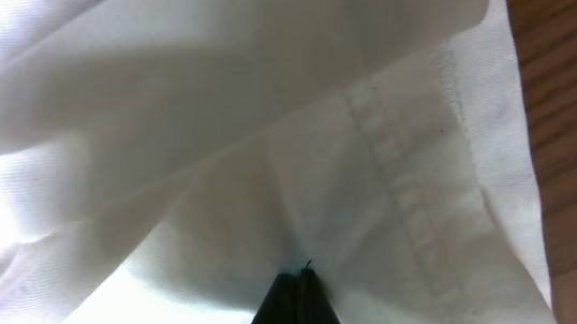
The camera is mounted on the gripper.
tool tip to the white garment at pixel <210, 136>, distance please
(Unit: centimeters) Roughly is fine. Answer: 5 centimeters.
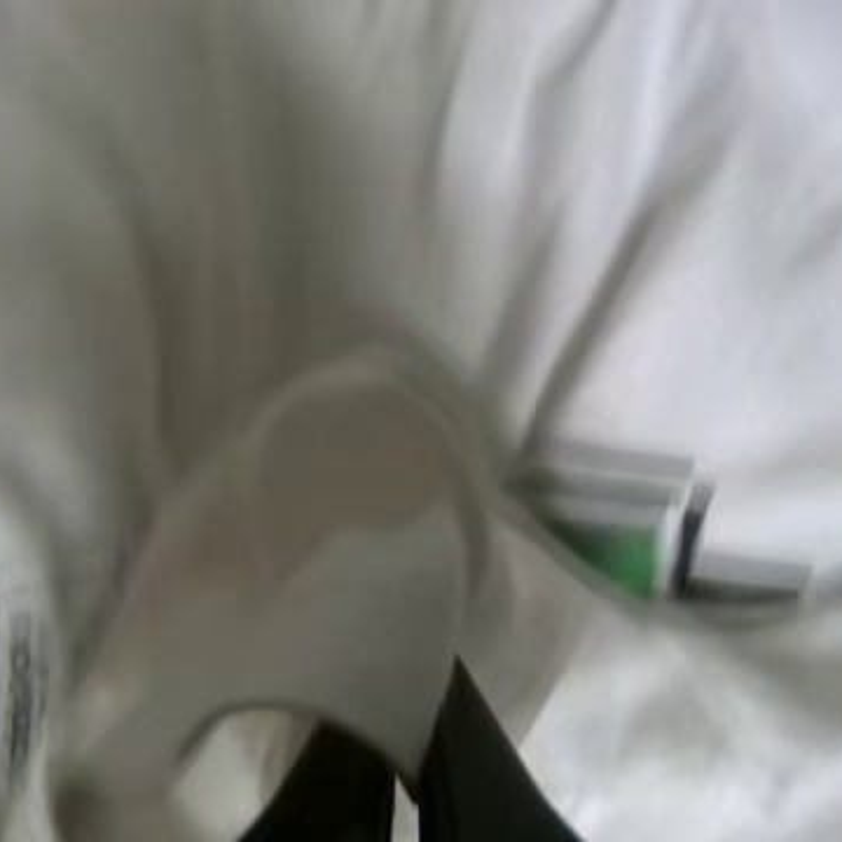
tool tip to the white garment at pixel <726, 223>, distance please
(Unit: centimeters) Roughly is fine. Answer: 15 centimeters.
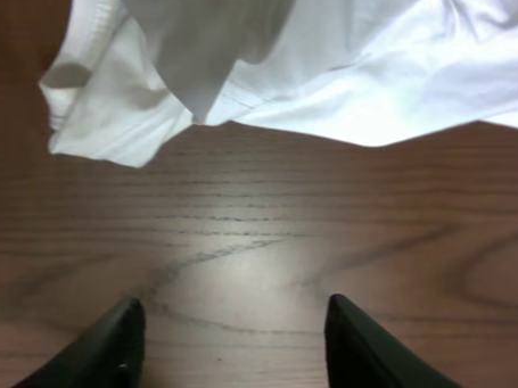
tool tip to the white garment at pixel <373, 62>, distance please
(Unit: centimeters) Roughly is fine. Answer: 13 centimeters.
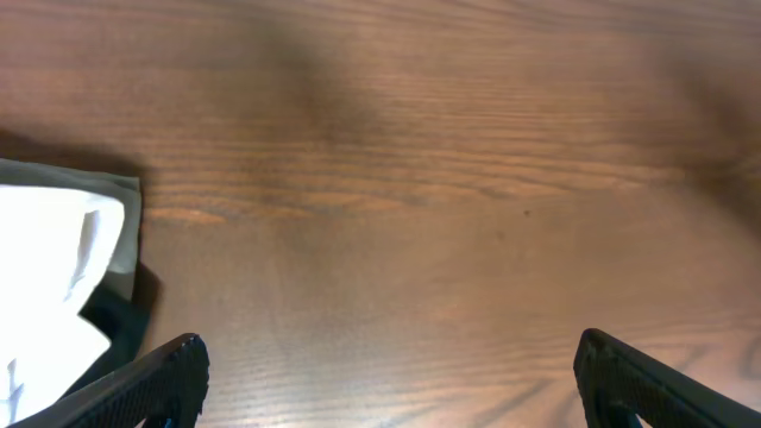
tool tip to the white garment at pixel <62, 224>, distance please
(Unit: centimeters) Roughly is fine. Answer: 22 centimeters.
